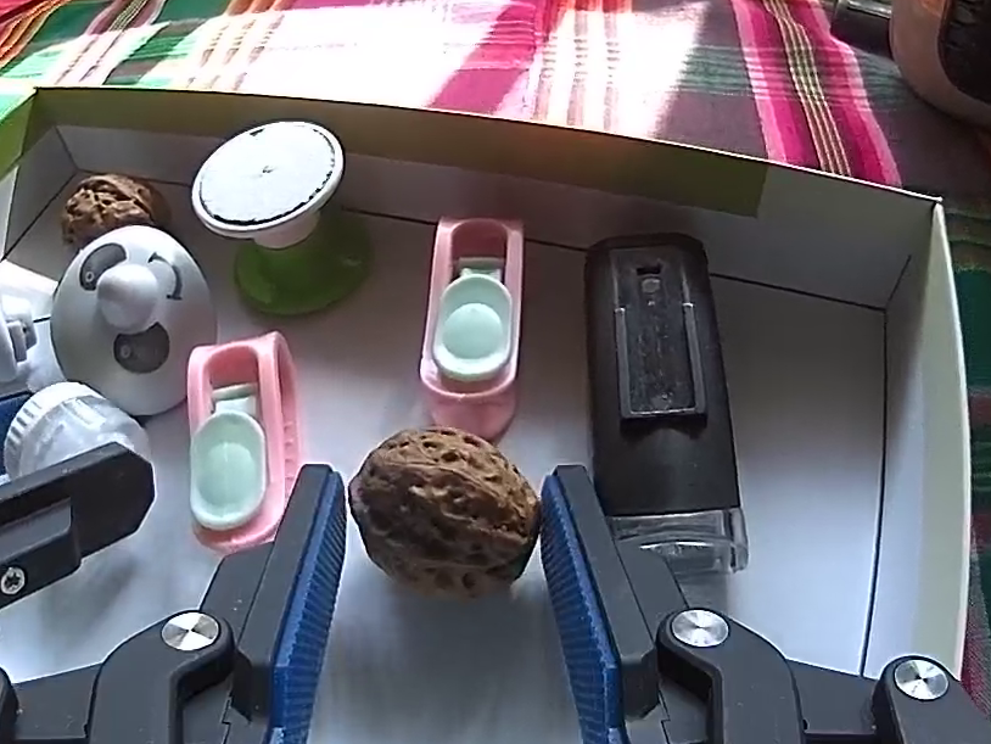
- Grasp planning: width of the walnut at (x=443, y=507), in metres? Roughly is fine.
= 0.03
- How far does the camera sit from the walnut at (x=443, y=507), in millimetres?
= 109
